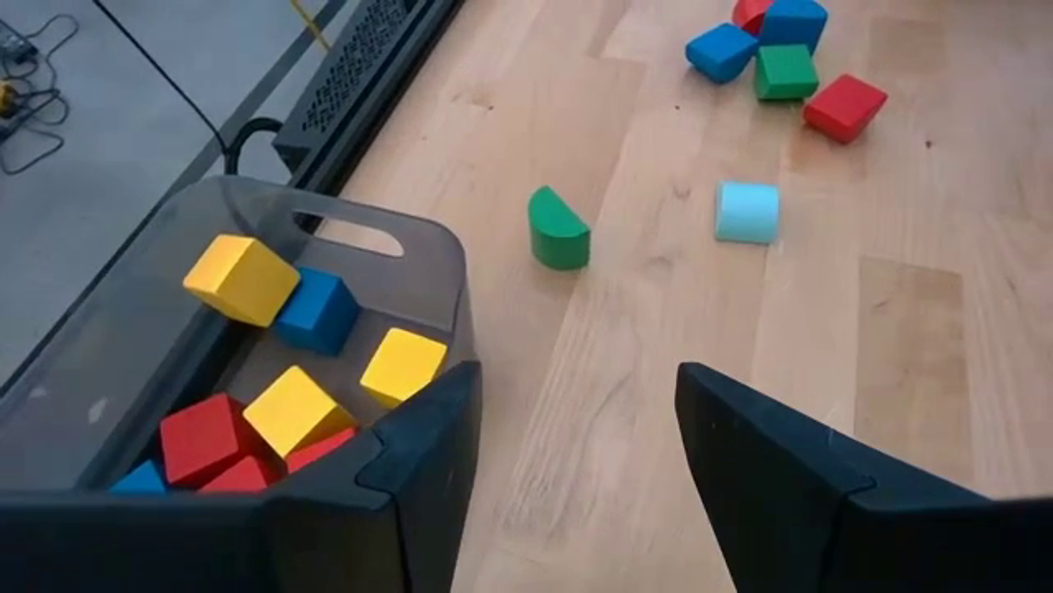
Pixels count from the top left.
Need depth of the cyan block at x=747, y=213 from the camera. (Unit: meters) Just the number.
0.282
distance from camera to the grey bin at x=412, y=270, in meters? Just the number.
0.241
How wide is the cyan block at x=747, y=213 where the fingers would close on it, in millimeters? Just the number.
32
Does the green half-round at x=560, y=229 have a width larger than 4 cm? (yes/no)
no
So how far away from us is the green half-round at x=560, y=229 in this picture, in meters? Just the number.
0.268
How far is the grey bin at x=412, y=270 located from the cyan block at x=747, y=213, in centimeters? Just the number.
17.7
